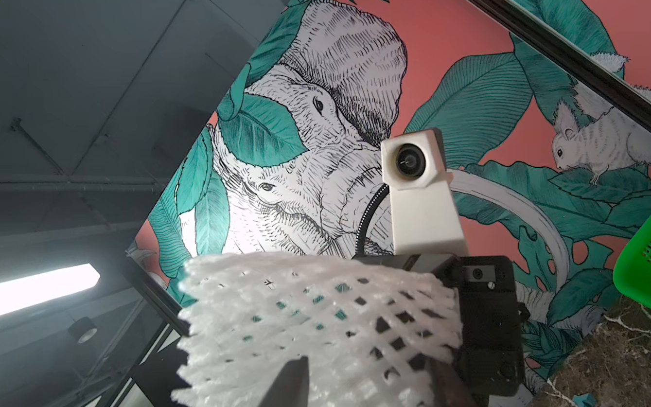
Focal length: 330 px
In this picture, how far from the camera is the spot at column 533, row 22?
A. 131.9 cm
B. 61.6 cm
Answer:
B. 61.6 cm
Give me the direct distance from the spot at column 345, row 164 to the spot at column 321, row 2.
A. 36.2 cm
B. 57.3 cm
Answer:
A. 36.2 cm
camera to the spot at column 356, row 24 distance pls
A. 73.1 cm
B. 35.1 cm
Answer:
A. 73.1 cm
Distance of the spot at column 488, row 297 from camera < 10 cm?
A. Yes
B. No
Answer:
B. No
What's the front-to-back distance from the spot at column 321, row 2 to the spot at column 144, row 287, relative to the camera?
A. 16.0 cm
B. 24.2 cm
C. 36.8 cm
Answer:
A. 16.0 cm
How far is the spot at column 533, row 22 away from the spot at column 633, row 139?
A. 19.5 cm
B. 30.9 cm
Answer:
B. 30.9 cm
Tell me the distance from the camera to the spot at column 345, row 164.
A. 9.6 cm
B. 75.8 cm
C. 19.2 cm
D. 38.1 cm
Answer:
B. 75.8 cm
